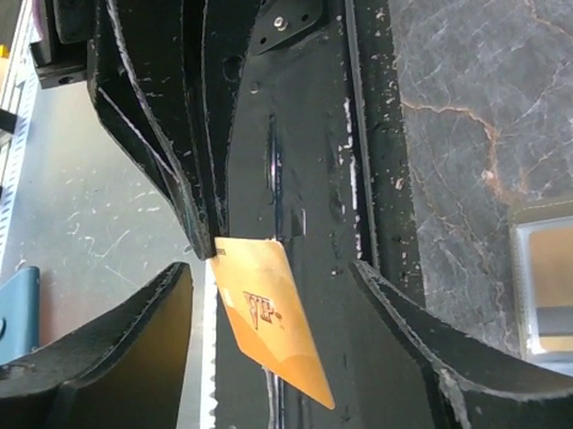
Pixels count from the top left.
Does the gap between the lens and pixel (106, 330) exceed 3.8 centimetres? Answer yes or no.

Yes

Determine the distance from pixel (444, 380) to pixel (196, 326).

About 32.5 centimetres

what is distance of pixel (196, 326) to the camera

About 37.6 centimetres

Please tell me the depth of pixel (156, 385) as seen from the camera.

About 10.2 centimetres

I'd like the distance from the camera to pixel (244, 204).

About 38.2 centimetres

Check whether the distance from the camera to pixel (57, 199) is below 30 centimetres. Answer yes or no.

No

